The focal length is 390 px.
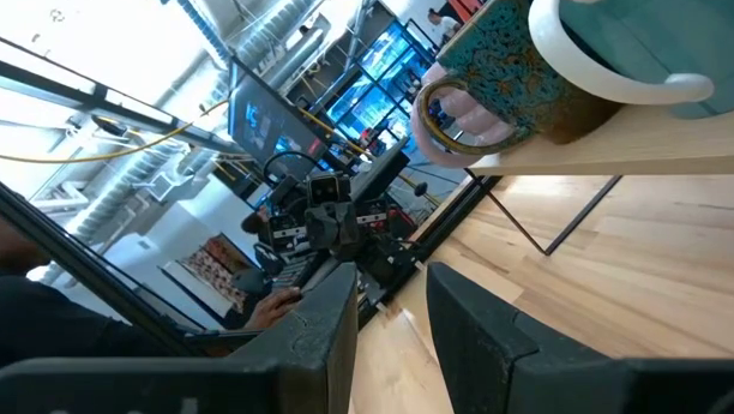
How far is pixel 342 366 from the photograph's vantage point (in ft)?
0.242

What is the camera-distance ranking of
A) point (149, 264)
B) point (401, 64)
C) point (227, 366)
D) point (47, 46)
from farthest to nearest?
point (401, 64) > point (149, 264) > point (47, 46) > point (227, 366)

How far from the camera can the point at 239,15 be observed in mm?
3894

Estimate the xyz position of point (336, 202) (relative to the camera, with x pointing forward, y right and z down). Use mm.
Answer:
(605, -48, -7)

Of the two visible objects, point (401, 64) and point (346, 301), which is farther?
point (401, 64)

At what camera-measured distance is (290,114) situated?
3.573 ft

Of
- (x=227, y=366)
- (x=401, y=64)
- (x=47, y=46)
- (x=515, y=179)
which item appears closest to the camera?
(x=227, y=366)

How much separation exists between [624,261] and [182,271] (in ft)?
14.550

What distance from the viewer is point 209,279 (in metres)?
4.199

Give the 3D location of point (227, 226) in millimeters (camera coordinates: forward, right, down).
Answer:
(4281, -1550, 213)

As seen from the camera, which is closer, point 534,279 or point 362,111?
point 534,279

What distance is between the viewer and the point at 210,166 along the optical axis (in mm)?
4252

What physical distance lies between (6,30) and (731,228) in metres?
3.261

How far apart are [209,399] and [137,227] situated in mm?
4737

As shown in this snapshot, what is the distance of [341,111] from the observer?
14.879 feet

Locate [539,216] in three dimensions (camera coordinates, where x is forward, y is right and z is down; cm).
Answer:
(54.9, 24.1, 1.4)

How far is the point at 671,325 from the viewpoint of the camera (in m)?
0.287

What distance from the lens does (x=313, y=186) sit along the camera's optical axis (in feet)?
1.971

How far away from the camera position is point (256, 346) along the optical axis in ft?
0.203

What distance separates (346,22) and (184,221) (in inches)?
114.03

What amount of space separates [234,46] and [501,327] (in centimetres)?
450.2

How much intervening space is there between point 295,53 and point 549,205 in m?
4.447

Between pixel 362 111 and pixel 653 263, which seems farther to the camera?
pixel 362 111
